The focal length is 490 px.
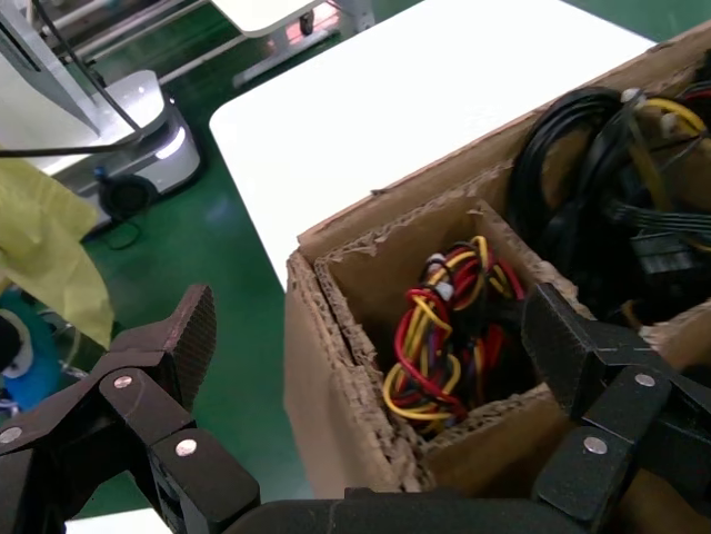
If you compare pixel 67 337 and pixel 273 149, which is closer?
pixel 273 149

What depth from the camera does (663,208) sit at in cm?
18.8

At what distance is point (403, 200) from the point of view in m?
0.22

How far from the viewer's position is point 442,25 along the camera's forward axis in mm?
810

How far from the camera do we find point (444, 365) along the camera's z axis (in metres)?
0.17

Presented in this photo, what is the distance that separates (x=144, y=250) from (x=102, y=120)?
489mm

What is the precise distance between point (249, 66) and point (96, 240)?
1.04m

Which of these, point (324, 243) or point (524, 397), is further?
point (324, 243)

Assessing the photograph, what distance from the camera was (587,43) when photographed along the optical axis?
26.76 inches

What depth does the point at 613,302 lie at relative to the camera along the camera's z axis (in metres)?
0.23

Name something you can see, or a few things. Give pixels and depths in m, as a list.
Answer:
- white board [418,100]: 0.711 m
- power supply [444,335]: 0.172 m

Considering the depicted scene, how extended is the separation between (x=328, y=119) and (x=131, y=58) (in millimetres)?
2347

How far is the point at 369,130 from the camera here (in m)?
0.70

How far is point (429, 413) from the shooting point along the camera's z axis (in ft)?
0.54

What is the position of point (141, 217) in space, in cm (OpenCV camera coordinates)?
(-81.3, -18.8, 180.4)

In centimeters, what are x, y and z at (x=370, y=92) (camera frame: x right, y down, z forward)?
(2.2, -27.0, 75.6)

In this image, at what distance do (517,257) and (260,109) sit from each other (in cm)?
70.4

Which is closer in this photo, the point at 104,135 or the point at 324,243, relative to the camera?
the point at 324,243
